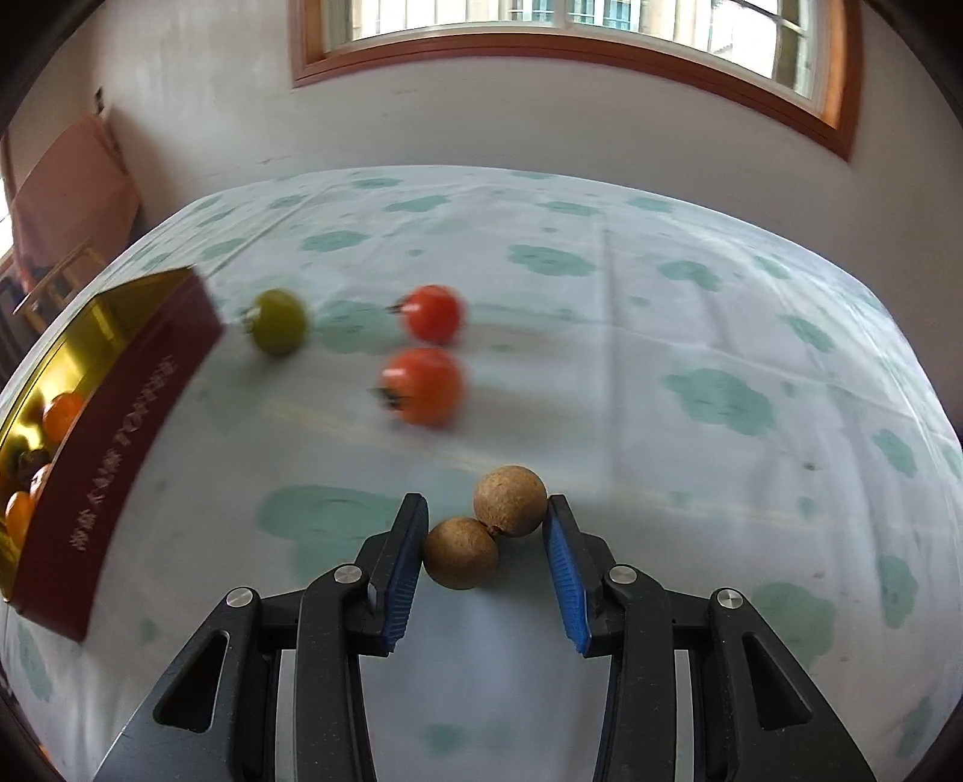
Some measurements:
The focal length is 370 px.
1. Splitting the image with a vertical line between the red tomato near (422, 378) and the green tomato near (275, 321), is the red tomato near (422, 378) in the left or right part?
right
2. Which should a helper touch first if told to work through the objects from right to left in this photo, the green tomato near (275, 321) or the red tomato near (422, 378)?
the red tomato
